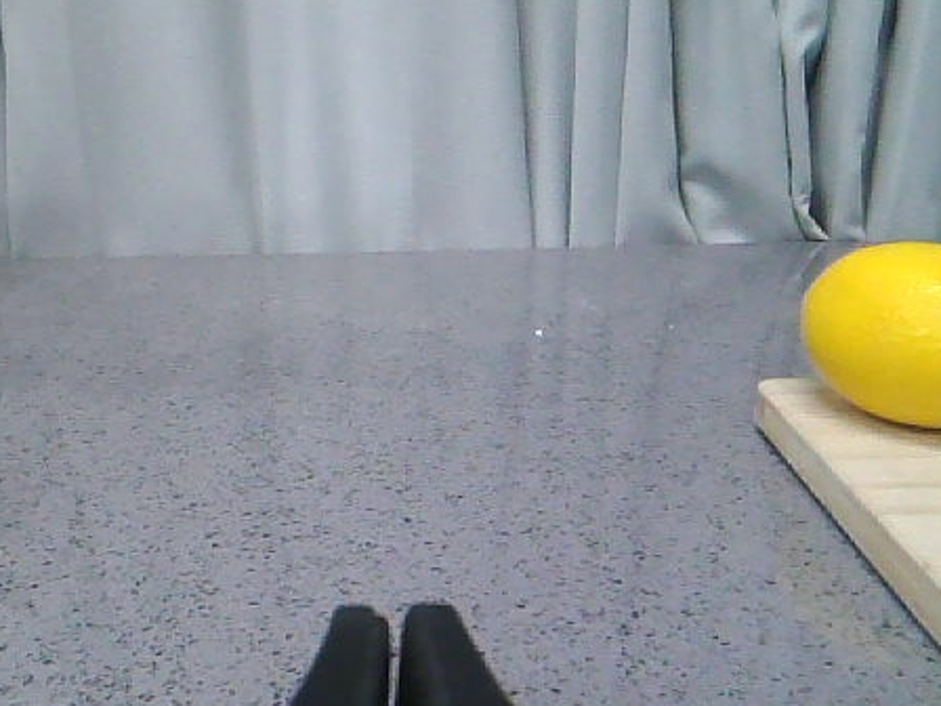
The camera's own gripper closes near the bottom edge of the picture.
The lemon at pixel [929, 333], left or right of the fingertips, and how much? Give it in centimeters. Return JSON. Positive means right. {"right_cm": 17.9}
